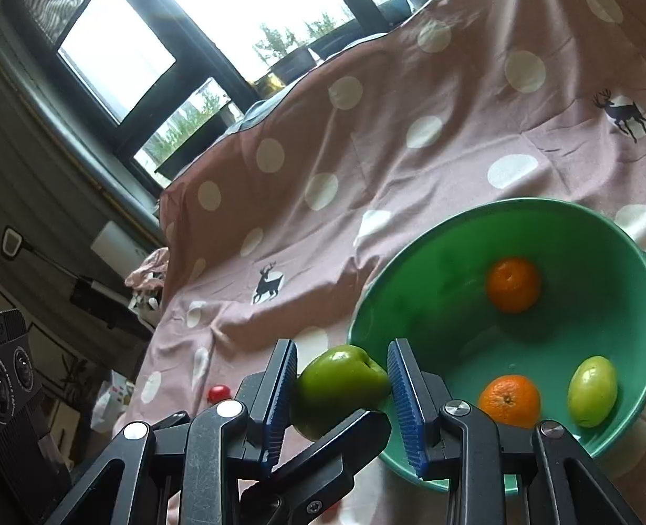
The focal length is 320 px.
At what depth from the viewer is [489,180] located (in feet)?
1.141

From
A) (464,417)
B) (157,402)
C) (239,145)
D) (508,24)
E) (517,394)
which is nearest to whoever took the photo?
(464,417)

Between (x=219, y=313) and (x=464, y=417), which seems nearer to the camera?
(x=464, y=417)

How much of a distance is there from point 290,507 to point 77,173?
1523mm

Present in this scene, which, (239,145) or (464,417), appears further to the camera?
(239,145)

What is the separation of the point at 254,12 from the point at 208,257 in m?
1.017

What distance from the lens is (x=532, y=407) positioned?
152mm

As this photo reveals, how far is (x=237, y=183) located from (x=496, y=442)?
69.5 centimetres

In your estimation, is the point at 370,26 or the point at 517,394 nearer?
the point at 517,394

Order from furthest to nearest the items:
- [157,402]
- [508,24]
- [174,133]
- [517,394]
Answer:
[174,133] > [157,402] > [508,24] > [517,394]

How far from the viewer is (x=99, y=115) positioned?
1139 millimetres

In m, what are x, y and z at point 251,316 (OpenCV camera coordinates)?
(-0.096, 0.072, 0.424)

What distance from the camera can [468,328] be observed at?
0.814 feet

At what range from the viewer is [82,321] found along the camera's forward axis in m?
1.788

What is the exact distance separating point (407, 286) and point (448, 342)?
0.060 m

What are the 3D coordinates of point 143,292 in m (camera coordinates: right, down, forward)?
(-0.518, 0.084, 0.830)

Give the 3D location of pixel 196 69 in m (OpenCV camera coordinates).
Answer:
(-0.507, -0.754, 1.039)

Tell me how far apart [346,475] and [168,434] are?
0.169 feet

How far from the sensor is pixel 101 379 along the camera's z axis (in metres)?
1.899

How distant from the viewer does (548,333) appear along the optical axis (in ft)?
0.652

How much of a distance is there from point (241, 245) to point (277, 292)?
0.245m

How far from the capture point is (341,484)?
77 millimetres

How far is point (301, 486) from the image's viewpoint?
7.6 centimetres
